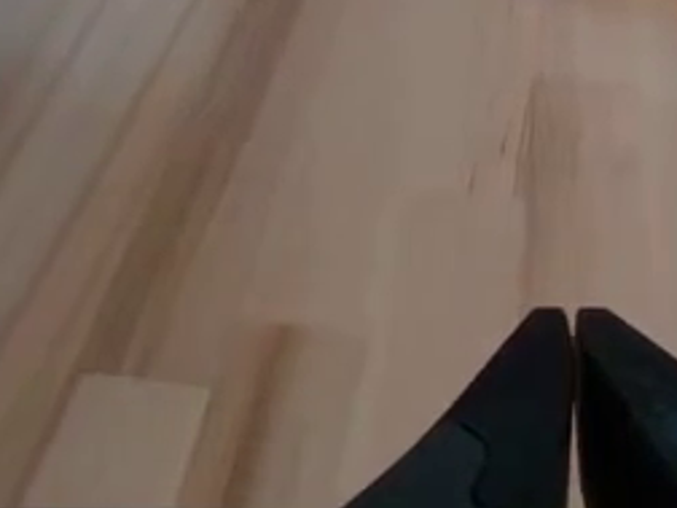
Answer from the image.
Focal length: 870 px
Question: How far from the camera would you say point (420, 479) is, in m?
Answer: 0.065 m.

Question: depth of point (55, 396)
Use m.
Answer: 0.303 m.

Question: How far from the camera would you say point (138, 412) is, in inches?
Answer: 11.7 in.

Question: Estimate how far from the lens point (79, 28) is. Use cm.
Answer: 42.7 cm.

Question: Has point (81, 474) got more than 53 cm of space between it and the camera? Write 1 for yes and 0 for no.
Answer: 0

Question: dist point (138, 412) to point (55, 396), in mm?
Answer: 28 mm.

